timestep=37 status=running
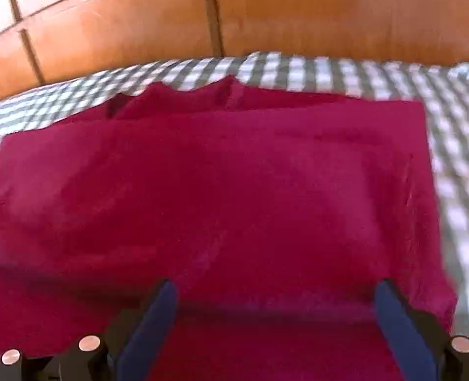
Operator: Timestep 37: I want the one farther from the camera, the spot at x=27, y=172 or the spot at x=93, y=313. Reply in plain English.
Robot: The spot at x=27, y=172 is more distant.
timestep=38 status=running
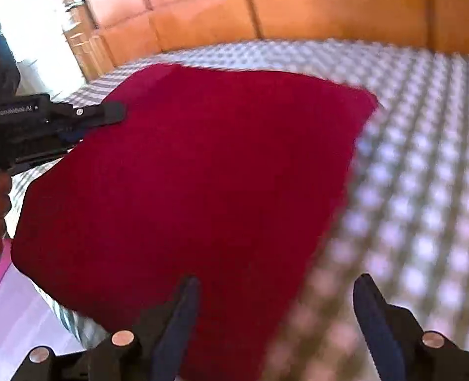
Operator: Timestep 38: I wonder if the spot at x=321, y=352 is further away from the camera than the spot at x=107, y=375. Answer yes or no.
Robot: yes
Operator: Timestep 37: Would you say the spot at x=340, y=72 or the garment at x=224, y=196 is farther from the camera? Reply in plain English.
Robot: It's the spot at x=340, y=72.
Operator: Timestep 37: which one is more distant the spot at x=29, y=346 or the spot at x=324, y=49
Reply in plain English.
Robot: I think the spot at x=324, y=49.
